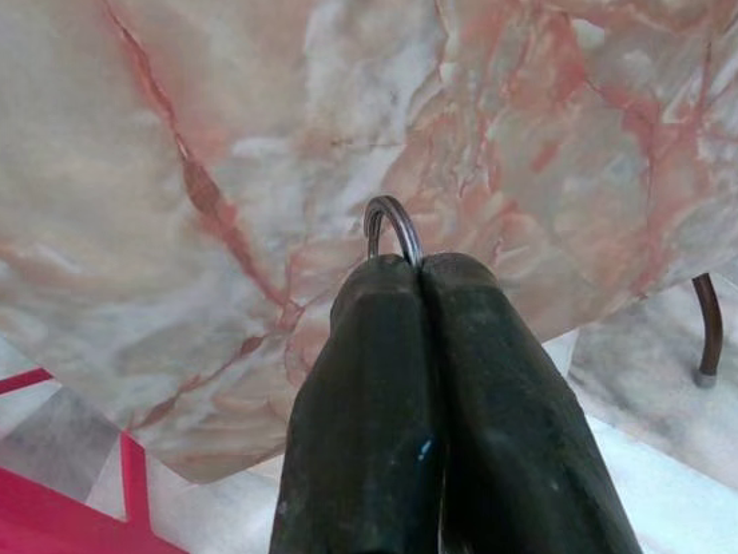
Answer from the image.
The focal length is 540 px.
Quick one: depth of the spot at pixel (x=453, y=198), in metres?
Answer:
about 0.353 m
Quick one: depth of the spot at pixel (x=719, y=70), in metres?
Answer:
about 0.360 m
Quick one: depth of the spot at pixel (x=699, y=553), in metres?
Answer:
about 0.682 m
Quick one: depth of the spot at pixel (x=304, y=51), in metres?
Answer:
about 0.254 m
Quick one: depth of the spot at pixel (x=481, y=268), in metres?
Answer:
about 0.087 m
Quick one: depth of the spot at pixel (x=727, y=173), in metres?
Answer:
about 0.441 m
